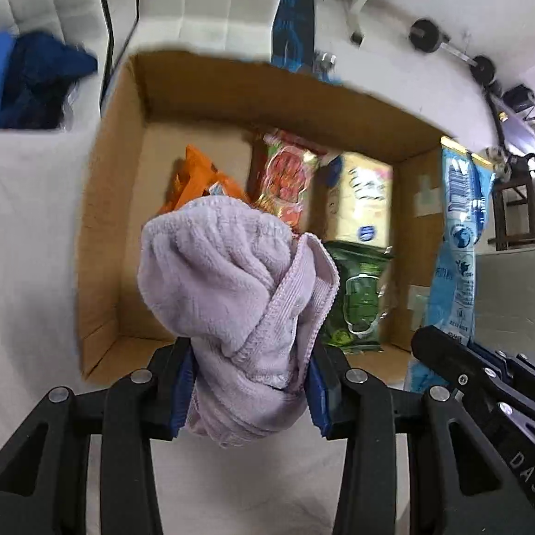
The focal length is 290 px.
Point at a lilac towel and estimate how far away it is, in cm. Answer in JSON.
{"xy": [240, 299], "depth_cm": 8.6}
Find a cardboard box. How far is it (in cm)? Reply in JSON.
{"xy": [105, 229], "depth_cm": 19.9}
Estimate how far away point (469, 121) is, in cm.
140.8
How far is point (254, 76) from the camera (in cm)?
20.7
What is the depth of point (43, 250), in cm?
23.9
